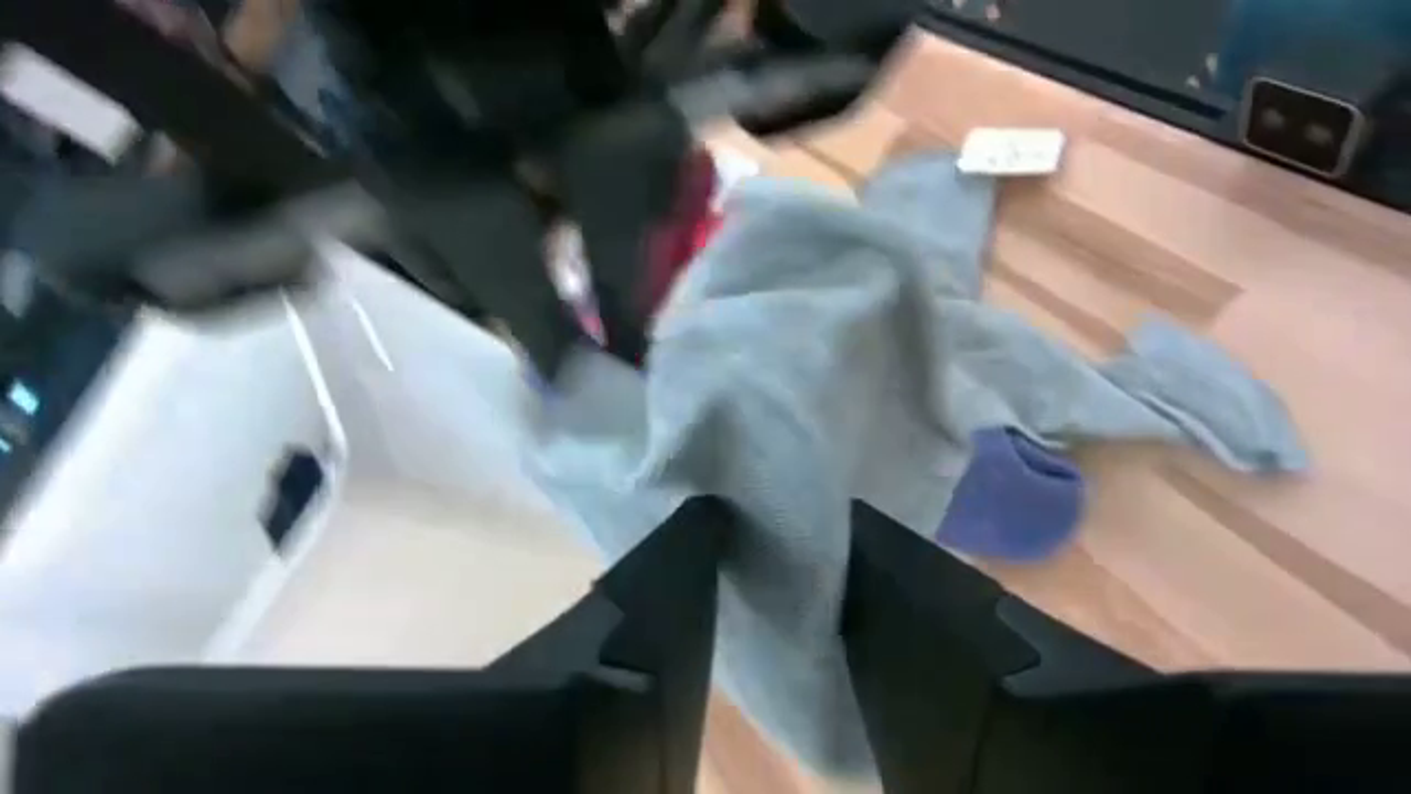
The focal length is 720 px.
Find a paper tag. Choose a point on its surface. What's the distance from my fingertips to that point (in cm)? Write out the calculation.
Where the fingertips would meet: at (778, 528), depth ≈ 11.0 cm
Paper tag: at (1006, 153), depth ≈ 38.5 cm
Ahead = object depth − fingertip depth = 38.5 − 11.0 = 27.5 cm
Right of the fingertips ≈ 14.9 cm
Down from the fingertips ≈ -15.5 cm
Distance = √(ahead² + right² + down²) = √(27.5² + 14.9² + (-15.5)²) = 34.9 cm
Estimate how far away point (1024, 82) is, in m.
0.40
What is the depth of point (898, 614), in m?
0.07
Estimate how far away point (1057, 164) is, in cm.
37.7
